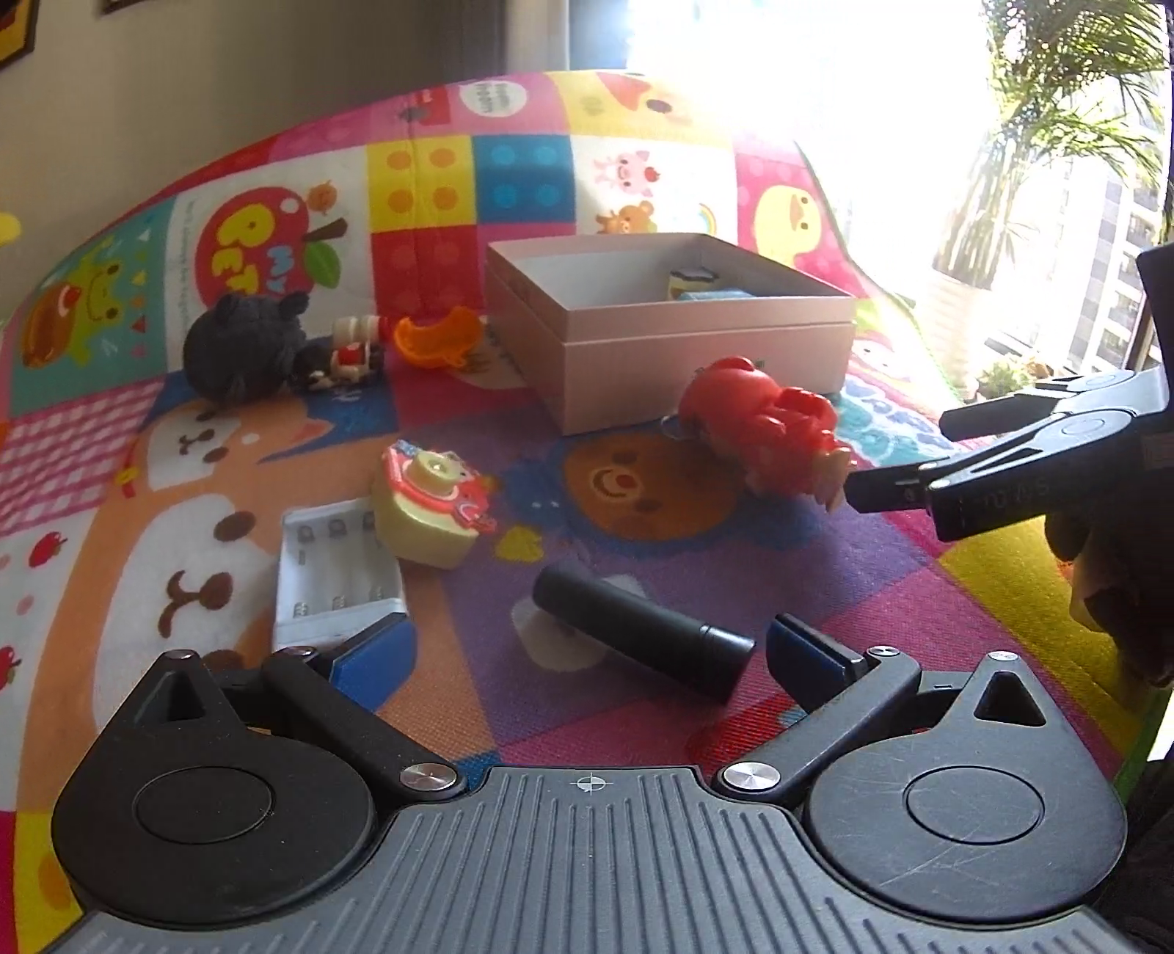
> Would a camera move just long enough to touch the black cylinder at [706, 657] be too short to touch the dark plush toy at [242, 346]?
Yes
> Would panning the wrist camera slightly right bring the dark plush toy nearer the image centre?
No
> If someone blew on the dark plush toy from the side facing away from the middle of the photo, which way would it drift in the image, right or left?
Right
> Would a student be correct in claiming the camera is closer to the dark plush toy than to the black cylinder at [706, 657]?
No
